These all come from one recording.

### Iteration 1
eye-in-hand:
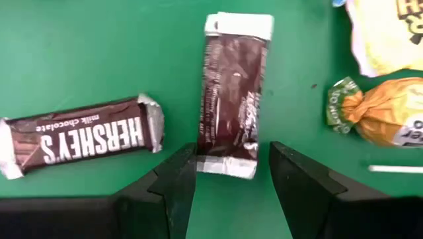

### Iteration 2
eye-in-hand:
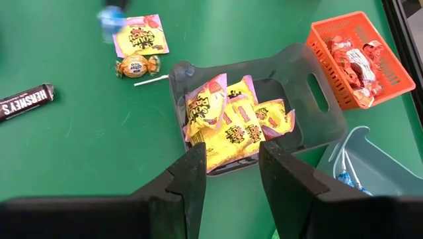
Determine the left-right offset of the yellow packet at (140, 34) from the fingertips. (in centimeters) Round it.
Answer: 12 centimetres left
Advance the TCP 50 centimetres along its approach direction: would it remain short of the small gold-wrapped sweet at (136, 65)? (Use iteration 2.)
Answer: no
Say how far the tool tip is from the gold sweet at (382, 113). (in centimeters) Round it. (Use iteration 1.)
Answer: approximately 7 centimetres
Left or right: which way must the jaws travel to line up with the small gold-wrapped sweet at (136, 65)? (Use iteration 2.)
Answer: left
